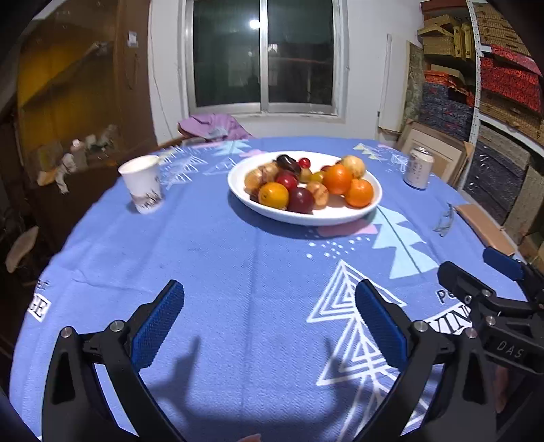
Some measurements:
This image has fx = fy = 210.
Q: I need to know which of the point at column 330, row 195 and the point at column 174, row 370 is farther from the camera.
A. the point at column 174, row 370 B. the point at column 330, row 195
A: B. the point at column 330, row 195
Q: Which is farther out, the point at column 137, row 277 or the point at column 272, row 170?
A. the point at column 137, row 277 B. the point at column 272, row 170
A: B. the point at column 272, row 170
Q: From this vantage point, how far off is the point at column 318, row 327?
A. 76 mm B. 167 mm
A: B. 167 mm
